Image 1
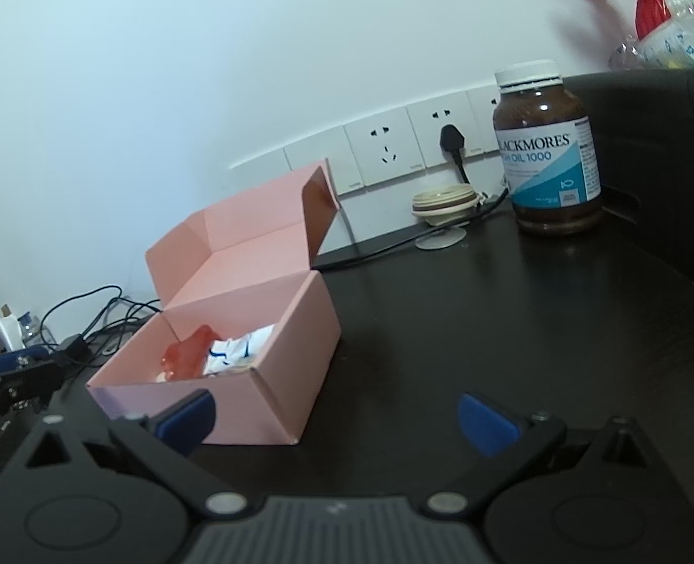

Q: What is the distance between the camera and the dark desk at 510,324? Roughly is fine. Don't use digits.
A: twenty-three centimetres
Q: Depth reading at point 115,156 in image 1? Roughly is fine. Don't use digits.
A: forty-nine centimetres
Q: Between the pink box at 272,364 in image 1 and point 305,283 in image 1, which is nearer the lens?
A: the pink box at 272,364 in image 1
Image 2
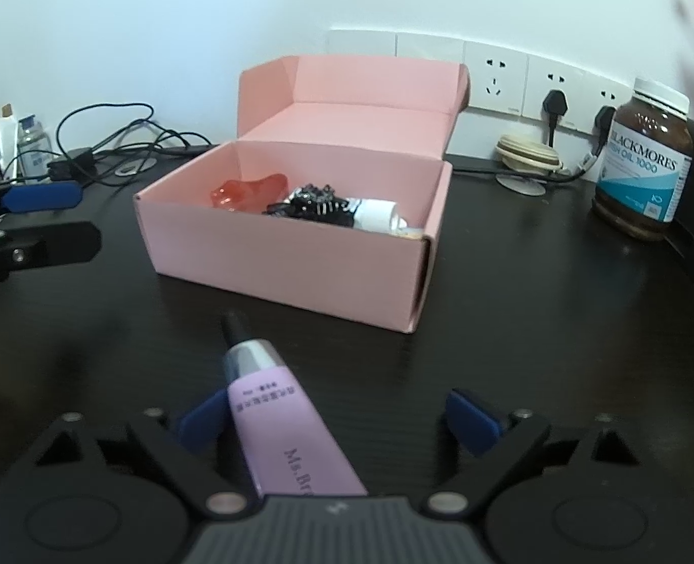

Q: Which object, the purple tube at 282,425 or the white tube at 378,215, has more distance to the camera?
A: the white tube
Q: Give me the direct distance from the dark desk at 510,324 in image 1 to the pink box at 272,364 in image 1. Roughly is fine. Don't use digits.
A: fifteen centimetres
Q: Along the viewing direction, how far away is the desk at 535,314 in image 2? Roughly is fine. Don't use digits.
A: twenty-one centimetres
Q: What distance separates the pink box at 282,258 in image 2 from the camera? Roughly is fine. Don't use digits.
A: nineteen centimetres
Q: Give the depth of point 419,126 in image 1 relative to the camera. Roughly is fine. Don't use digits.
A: forty-five centimetres
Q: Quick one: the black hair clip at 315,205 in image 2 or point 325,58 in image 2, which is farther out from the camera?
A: point 325,58 in image 2
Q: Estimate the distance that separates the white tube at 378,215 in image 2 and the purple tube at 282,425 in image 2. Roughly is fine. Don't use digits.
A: sixteen centimetres
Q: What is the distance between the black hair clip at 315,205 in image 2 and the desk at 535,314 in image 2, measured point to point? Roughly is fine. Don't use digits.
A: fifteen centimetres
